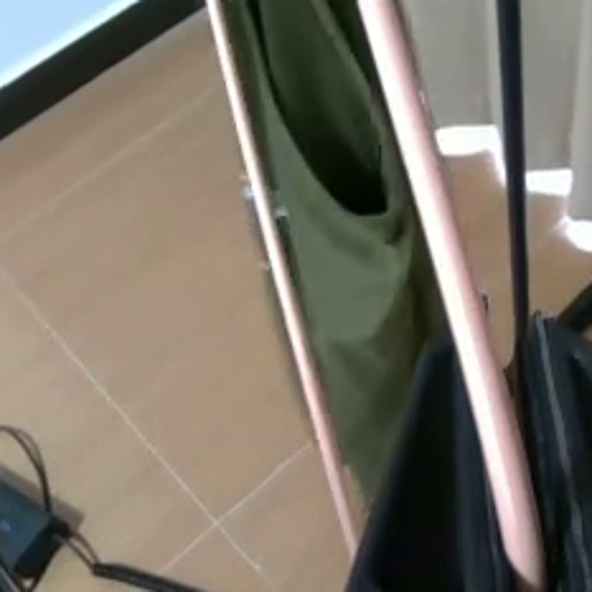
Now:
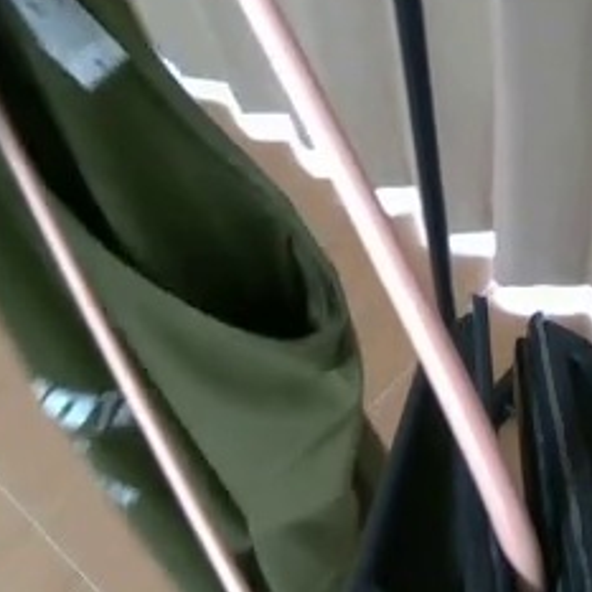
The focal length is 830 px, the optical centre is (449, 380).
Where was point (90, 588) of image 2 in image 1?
[173, 475]
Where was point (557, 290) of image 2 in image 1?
out of view
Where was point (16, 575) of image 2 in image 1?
[107, 459]
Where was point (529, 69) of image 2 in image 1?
out of view
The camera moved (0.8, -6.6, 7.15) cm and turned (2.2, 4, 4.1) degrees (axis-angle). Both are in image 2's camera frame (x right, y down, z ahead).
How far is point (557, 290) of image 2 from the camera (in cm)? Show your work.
Match in image 1: out of view, so can't triangulate
Depth by eye ~ 109.1 cm
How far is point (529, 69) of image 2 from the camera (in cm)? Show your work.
Match in image 1: out of view, so can't triangulate
Depth by eye ~ 82.6 cm
